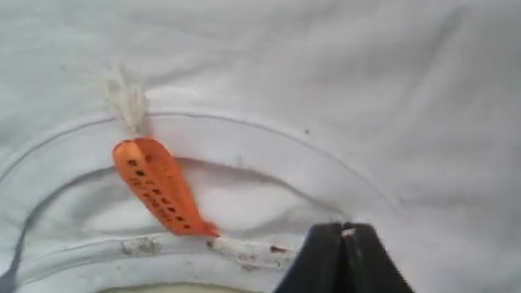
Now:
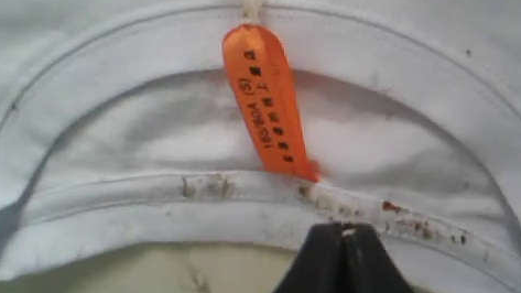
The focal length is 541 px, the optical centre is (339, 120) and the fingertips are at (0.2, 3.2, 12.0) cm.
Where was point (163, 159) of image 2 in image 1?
[104, 229]
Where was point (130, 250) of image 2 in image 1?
out of view
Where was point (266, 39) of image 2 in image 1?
[143, 147]
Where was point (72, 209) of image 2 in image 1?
[50, 271]
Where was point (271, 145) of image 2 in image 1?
[170, 219]
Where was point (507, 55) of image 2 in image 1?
[336, 131]
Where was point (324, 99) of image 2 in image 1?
[211, 174]
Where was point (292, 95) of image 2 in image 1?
[181, 178]
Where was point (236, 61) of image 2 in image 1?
[124, 166]
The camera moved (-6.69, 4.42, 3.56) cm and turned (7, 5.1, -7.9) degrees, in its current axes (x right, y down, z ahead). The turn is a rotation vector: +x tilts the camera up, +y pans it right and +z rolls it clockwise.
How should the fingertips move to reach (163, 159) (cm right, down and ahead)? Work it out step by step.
Match in image 1: (104, 229)
Lens distortion: small
With the camera's turn undone = (104, 229) rotated by (-7, -5.1, 7.9) degrees = (17, 267)
Shift in x = 17 - 163 = -146 px
Pixels from centre = 17 - 339 = -322 px
Depth = (focal length * move right - pixels from centre * move ahead) / shift = (541 * (-6.69) - (-322) * 3.56) / (-146) = (-3619.29 - (-1146.32)) / (-146) = -2472.97 / (-146) = 16.9 cm
Right of the camera = (x - centre x) * depth / focal length = (163 - 339) * 16.9 / 541 = -5.5 cm
Down from the camera = (y - centre y) * depth / focal length = (159 - 120) * 16.9 / 541 = 1.2 cm
Offset = (right, down, depth) - fingertips = (-5.5, 1.2, 16.9) - (0.2, 3.2, 12.0) = (-5.7, -2.0, 4.9) cm
Is that point where the fingertips would close? no
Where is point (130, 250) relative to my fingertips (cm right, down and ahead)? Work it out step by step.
Match in image 1: out of view, so can't triangulate
Depth: about 18.2 cm
Right of the camera = (x - centre x) * depth / focal length = (130 - 339) * 18.2 / 541 = -7.0 cm
Down from the camera = (y - centre y) * depth / focal length = (250 - 120) * 18.2 / 541 = 4.4 cm
Offset = (right, down, depth) - fingertips = (-7.0, 4.4, 18.2) - (0.2, 3.2, 12.0) = (-7.2, 1.2, 6.2) cm
Is that point where the fingertips would close? no
